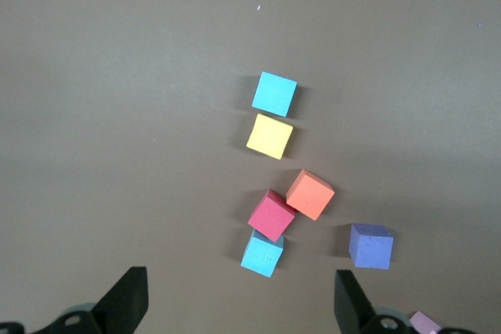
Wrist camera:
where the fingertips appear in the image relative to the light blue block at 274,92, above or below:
Below
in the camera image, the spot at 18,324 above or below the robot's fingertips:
Below
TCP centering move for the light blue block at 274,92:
Right by 3.0 centimetres / up by 14.9 centimetres
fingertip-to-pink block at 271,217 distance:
39.5 centimetres
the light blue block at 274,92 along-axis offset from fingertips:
37.0 centimetres
